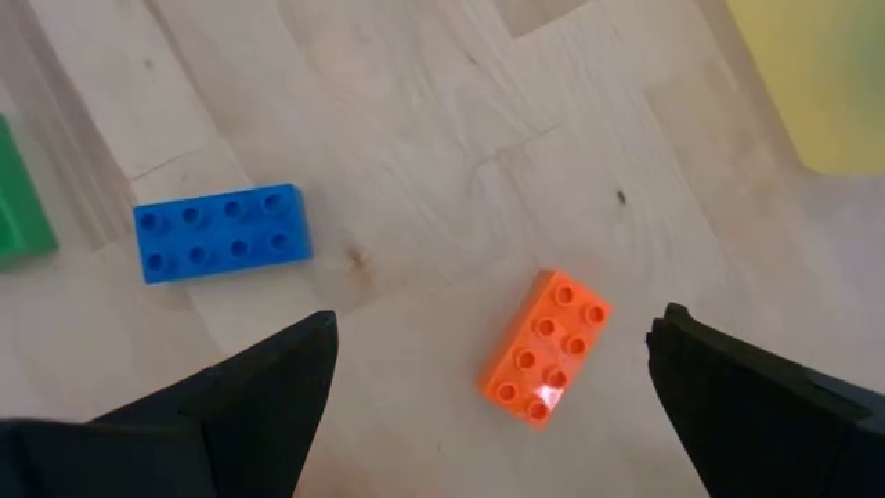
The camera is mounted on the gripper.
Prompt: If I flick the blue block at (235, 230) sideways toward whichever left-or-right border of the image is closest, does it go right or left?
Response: left

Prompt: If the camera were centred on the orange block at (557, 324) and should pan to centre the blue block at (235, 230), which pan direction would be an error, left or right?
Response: right

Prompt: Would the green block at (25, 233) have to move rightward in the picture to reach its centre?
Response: yes

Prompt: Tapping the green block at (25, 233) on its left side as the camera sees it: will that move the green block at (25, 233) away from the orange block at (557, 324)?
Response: no

